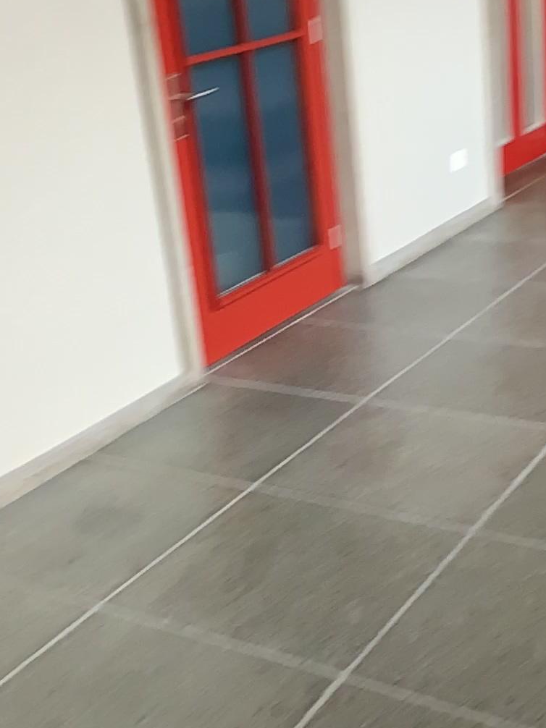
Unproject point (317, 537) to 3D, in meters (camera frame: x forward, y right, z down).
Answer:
(3.07, 0.12, 0.46)

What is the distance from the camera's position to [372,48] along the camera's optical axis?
16.2 ft

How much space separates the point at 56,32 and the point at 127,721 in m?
2.06

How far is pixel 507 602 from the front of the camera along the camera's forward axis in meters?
2.67

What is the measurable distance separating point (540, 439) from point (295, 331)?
1.36 meters

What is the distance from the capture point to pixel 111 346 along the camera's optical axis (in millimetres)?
3860

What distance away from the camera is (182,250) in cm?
409

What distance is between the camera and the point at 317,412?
385 centimetres

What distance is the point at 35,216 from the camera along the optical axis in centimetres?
349

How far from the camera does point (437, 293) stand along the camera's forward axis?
4.86 metres

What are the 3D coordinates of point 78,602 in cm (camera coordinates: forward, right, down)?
(288, -48, 59)

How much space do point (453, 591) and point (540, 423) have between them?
3.30 feet

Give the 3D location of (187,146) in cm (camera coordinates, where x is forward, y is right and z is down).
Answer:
(414, -30, -77)

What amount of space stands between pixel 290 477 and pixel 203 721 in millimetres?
1133

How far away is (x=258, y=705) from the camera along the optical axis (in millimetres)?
2416

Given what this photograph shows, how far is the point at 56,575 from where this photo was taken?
301 centimetres
